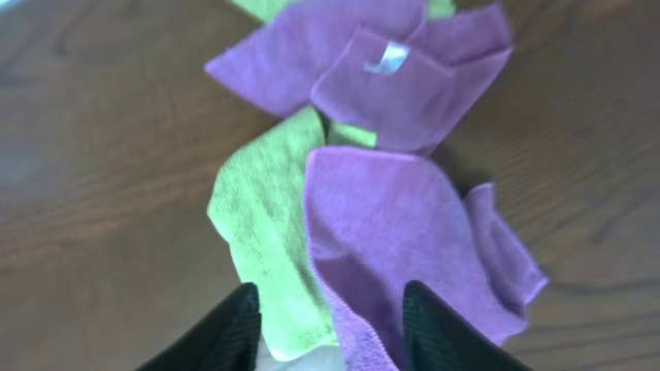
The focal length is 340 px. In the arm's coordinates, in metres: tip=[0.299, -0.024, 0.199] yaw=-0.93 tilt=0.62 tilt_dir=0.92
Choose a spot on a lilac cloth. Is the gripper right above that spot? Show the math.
Lilac cloth: at (397, 232)
Where the gripper would land: (370, 263)
Gap right in the image: about 0.020 m
Gap up in the image: about 0.024 m
Image right, in the arm's axes = (cos(yaw), sin(yaw)) = (cos(-0.93), sin(-0.93)) = (0.598, -0.802)
Image up, in the arm's axes = (-sin(yaw), cos(yaw)) = (0.802, 0.598)
Move = gap right * image right + gap up * image up = 0.020 * (0.598, -0.802) + 0.024 * (0.802, 0.598) = (0.031, -0.002) m
Target = tip + move = (0.299, -0.024) + (0.031, -0.002) = (0.330, -0.026) m
Distance to move = sqrt(0.031^2 + (-0.002)^2) = 0.031 m
Lined up (within 0.02 m)? 0.031 >= 0.02, so no
